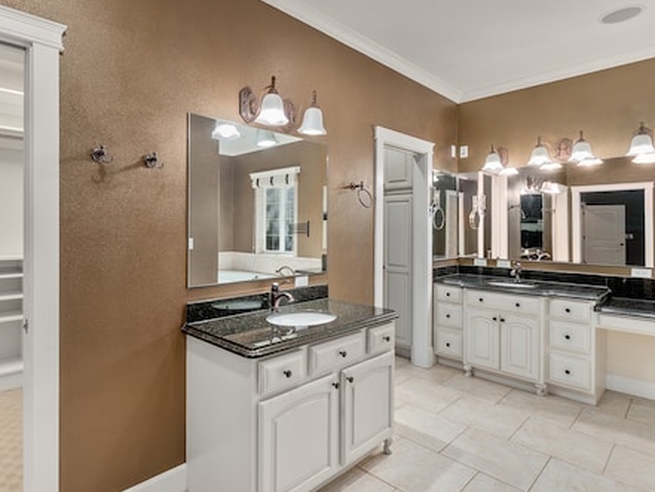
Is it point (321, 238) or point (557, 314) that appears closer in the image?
point (321, 238)

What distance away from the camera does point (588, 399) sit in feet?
11.5

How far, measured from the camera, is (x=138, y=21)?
1824mm

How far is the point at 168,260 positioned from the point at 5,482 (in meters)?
1.57

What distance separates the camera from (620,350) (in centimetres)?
377

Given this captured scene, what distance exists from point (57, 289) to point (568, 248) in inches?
162

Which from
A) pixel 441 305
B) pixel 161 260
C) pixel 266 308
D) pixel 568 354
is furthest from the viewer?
pixel 441 305

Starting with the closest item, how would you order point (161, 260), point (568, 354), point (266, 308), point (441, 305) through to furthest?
point (161, 260) → point (266, 308) → point (568, 354) → point (441, 305)

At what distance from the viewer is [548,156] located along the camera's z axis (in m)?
3.94

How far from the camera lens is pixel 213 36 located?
7.04ft

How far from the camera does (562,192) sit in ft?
12.9

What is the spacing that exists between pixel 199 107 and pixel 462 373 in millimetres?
3435

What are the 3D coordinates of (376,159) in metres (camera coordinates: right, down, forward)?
(0.40, -0.74, 3.38)

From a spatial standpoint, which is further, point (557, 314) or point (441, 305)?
point (441, 305)

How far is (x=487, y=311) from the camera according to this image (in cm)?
378

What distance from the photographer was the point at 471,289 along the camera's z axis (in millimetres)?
3873

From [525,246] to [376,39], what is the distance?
8.12ft

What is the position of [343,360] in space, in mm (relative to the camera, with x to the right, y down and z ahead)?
(72, 614, 2160)

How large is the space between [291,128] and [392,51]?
4.53ft

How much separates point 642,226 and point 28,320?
14.4ft

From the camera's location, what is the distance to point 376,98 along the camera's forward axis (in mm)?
3388

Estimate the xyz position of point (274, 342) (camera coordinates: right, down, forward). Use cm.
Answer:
(-25, 44, 178)

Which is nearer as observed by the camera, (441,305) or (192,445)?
(192,445)
